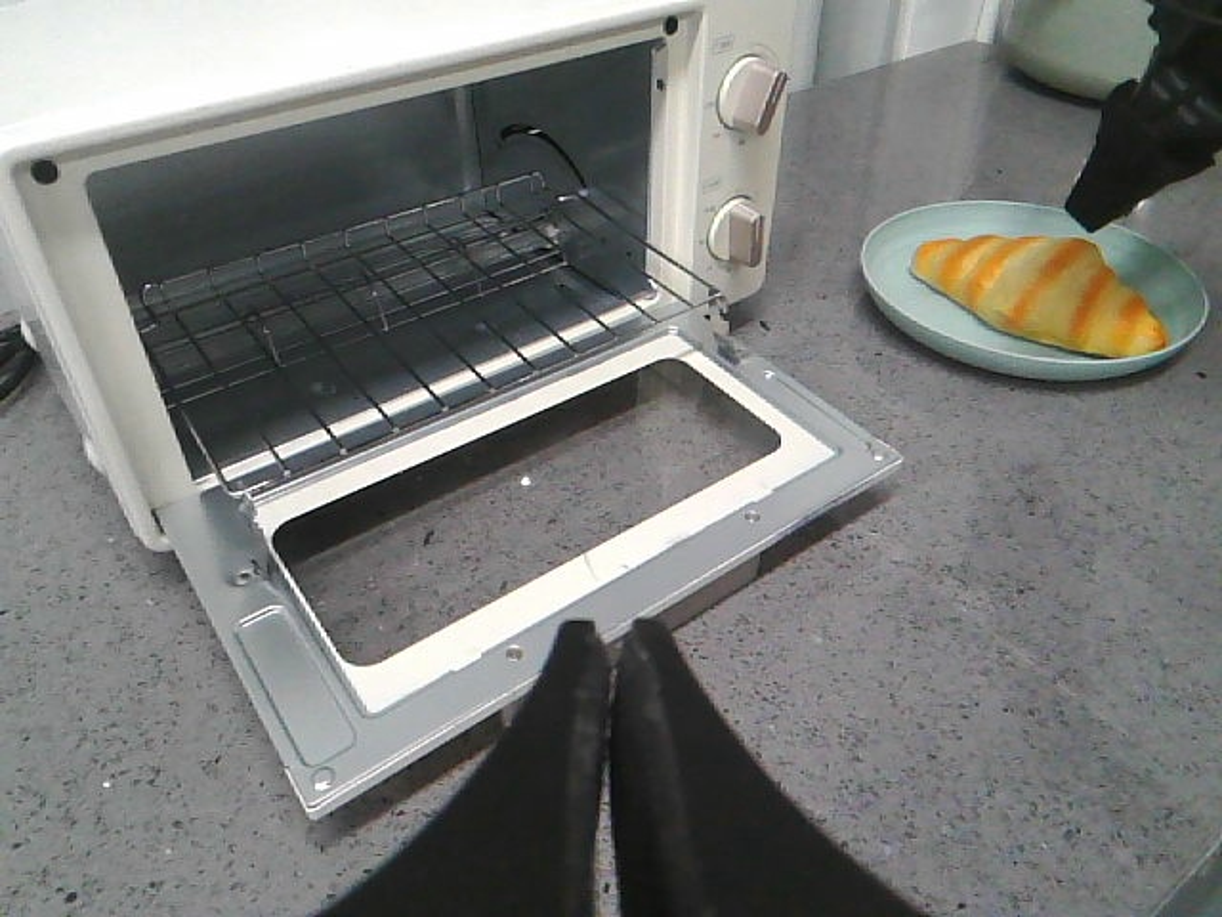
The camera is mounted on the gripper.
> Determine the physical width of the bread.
The real width of the bread is roughly 6.5 cm.
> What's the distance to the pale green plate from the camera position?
The camera is separated from the pale green plate by 58.6 cm.
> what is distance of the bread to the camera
The bread has a depth from the camera of 54.6 cm.
